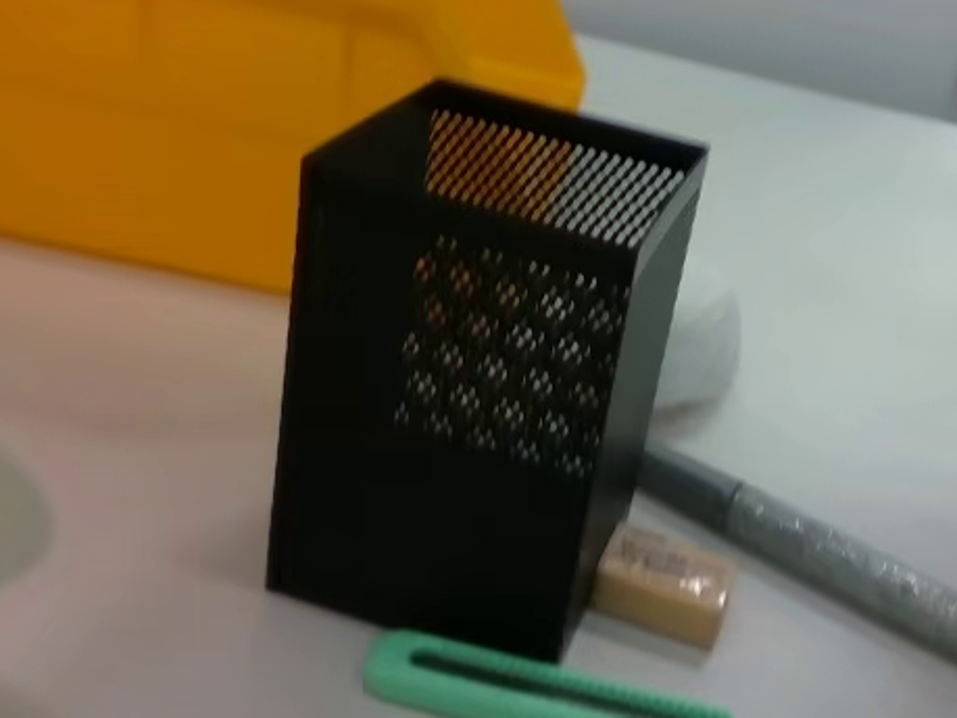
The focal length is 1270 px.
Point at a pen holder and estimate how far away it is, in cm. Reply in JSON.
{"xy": [486, 408], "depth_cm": 27.4}
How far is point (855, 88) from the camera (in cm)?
85.9
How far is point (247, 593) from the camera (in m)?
0.298
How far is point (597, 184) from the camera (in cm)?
32.1
